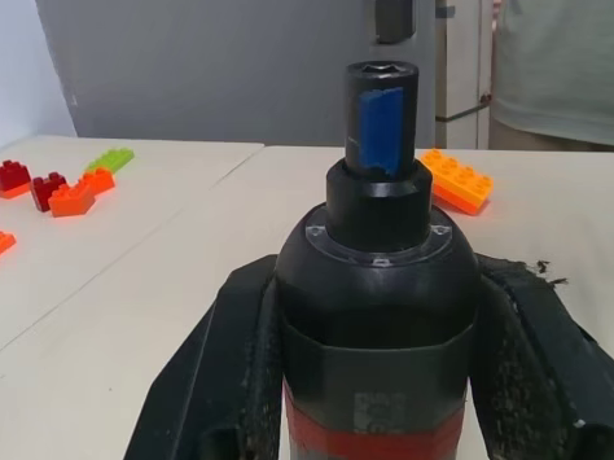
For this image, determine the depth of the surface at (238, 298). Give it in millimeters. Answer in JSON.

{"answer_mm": 78}

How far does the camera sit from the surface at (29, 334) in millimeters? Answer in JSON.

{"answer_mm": 372}

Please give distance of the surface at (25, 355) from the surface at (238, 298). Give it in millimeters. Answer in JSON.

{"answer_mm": 333}

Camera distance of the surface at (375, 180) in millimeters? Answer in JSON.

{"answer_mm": 74}

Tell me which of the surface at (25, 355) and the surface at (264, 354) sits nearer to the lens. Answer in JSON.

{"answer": "surface at (264, 354)"}

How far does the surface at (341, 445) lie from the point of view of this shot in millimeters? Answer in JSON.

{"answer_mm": 83}

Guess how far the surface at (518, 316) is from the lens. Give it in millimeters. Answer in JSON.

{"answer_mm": 71}

